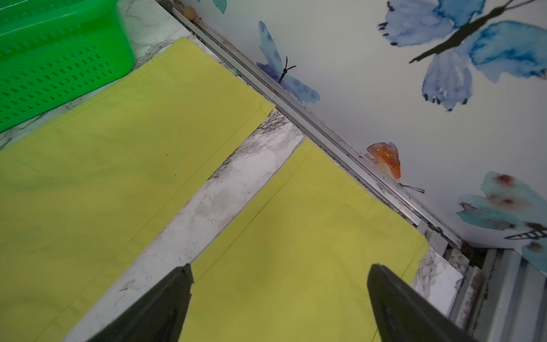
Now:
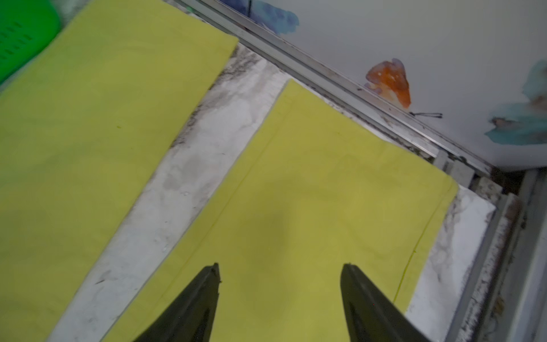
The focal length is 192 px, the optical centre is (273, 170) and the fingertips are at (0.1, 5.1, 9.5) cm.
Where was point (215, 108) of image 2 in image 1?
[247, 154]
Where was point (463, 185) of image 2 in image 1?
[438, 253]
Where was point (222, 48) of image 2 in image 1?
[262, 109]
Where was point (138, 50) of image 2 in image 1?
[194, 96]
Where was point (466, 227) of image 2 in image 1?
[440, 290]
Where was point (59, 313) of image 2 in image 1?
[81, 313]
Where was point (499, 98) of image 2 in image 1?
[466, 189]
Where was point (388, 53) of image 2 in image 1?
[388, 136]
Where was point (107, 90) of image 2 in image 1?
[163, 123]
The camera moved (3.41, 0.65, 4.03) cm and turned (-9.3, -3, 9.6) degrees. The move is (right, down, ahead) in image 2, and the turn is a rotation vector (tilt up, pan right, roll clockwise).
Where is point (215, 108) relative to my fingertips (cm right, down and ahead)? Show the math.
In image 1: (247, 154)
Lens distortion: small
Corrected for the turn = (247, 154) rotated by (9.3, 3, -9.6) degrees = (252, 126)
Shift in x = 252 - 215 = 37 px
Pixels from centre = 252 - 273 = -21 px
Depth = (focal length * move right - pixels from centre * move ahead) / shift = (192 * 3.41 - (-21) * 4.03) / 37 = (654.72 - (-84.63)) / 37 = 739.35 / 37 = 20.0 cm
Right of the camera ≈ -6.1 cm
Down from the camera ≈ -6.0 cm
From the fingertips = (right, down, depth) - fingertips = (-6.1, -6.0, 20.0) - (0.1, 5.1, 9.5) = (-6.2, -11.1, 10.5) cm
Is that point where the fingertips would close? no
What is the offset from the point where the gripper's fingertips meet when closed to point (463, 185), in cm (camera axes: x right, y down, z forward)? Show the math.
In image 1: (438, 253)
Lens distortion: small
Corrected for the turn = (438, 253) rotated by (9.3, 3, -9.6) degrees = (458, 192)
Shift in y = 192 - 185 = 7 px, too small to triangulate
Estimated depth ≈ 19.9 cm
Right of the camera = (x - centre x) * depth / focal length = (463 - 273) * 19.9 / 192 = 19.7 cm
Down from the camera = (y - centre y) * depth / focal length = (185 - 170) * 19.9 / 192 = 1.6 cm
From the fingertips = (right, down, depth) - fingertips = (19.7, 1.6, 19.9) - (0.1, 5.1, 9.5) = (19.6, -3.5, 10.4) cm
Is that point where the fingertips would close? no
